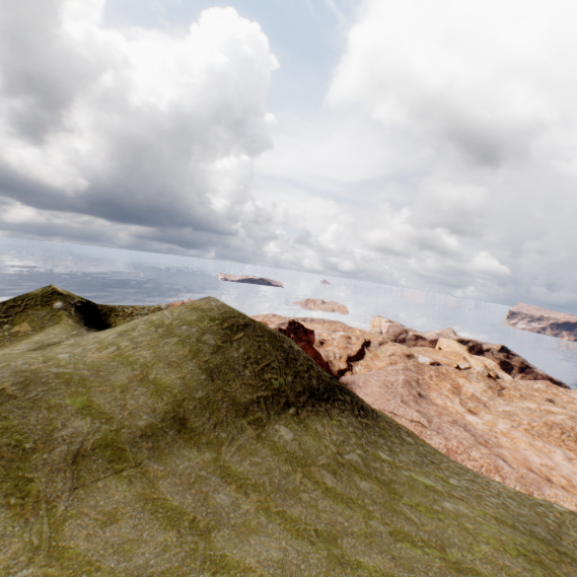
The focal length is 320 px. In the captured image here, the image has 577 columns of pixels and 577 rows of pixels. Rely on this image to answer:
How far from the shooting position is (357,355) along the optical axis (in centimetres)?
6098

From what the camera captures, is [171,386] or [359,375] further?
[359,375]

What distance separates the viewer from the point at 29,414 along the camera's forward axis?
1321 centimetres

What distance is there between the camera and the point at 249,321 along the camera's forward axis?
2443cm

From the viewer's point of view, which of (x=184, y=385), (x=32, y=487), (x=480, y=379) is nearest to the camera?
(x=32, y=487)

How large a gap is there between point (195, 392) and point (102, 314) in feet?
89.0

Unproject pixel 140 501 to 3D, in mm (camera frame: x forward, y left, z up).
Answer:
(11343, 4971, -7229)

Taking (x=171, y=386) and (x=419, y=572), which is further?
(x=171, y=386)

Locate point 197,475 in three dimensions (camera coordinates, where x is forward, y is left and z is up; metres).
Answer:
(13.15, 3.57, -7.41)

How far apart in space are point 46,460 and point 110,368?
6486 millimetres

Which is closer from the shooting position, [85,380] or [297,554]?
[297,554]

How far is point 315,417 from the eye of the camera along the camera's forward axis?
19795mm

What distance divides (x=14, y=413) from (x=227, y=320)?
12.5m

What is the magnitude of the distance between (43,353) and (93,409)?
26.2 ft

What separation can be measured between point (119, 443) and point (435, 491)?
15.6 metres

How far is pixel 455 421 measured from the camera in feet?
112

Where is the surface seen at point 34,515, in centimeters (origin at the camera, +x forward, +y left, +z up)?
(1003, 745, -673)

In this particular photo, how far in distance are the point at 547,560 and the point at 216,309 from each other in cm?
2178

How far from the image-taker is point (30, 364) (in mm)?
16725

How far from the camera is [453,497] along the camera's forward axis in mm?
16875

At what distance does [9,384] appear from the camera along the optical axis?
46.7 ft

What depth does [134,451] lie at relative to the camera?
13527 millimetres

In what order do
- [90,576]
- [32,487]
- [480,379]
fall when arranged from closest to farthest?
1. [90,576]
2. [32,487]
3. [480,379]
